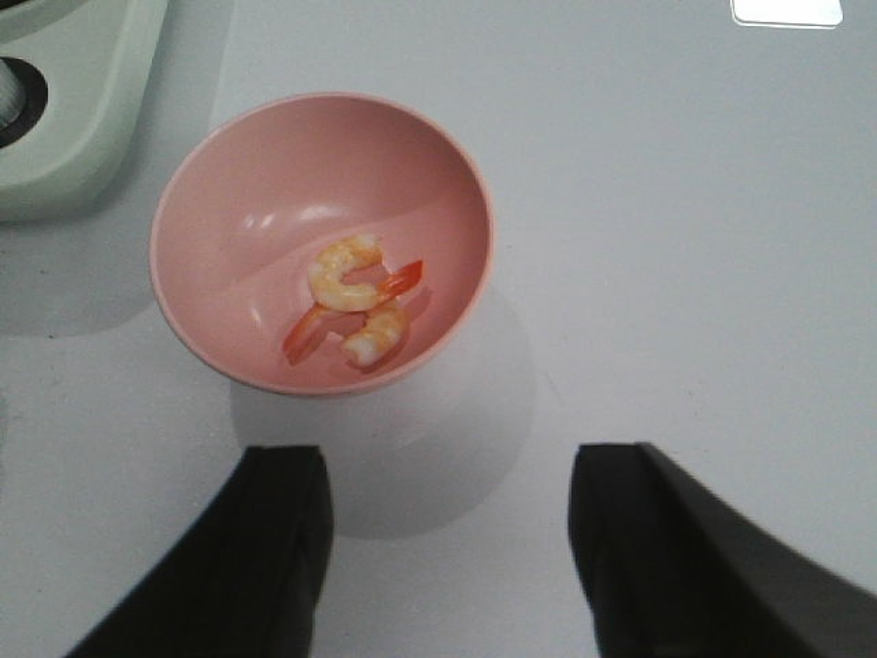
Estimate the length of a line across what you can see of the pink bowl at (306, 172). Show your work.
Real span ≈ 13.2 cm
Edges: (151, 244), (491, 244)
Span in the image = 491 − 151 = 340 px
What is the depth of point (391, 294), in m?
0.30
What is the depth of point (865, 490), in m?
0.29
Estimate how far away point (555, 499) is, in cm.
28.6
